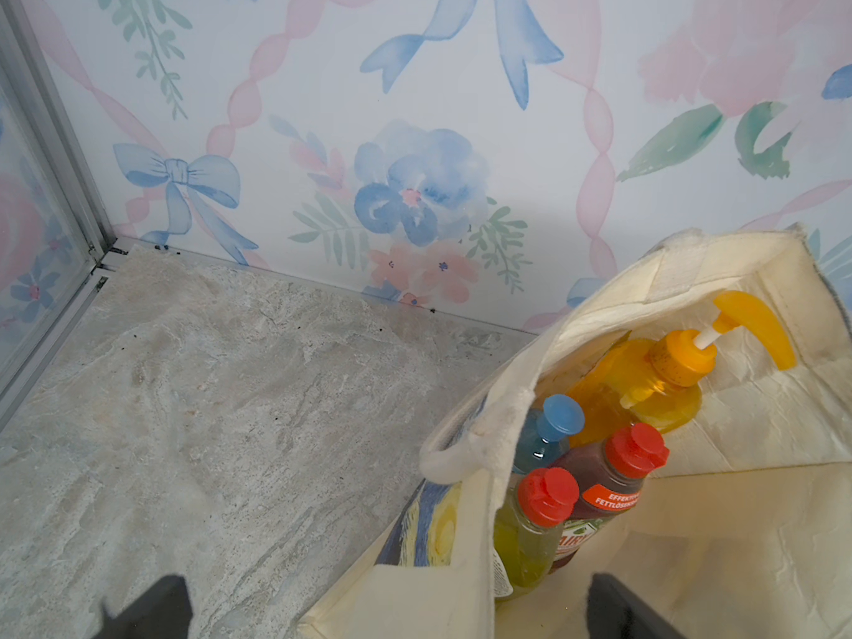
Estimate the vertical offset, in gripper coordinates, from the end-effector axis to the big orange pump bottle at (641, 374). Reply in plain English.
The gripper should go 6.5 cm down.
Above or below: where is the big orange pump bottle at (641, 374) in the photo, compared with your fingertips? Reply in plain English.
In the photo, the big orange pump bottle at (641, 374) is above the fingertips.
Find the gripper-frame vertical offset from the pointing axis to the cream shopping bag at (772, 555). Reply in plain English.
Shift 15.6 cm down.
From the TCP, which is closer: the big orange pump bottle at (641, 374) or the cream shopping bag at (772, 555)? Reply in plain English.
the big orange pump bottle
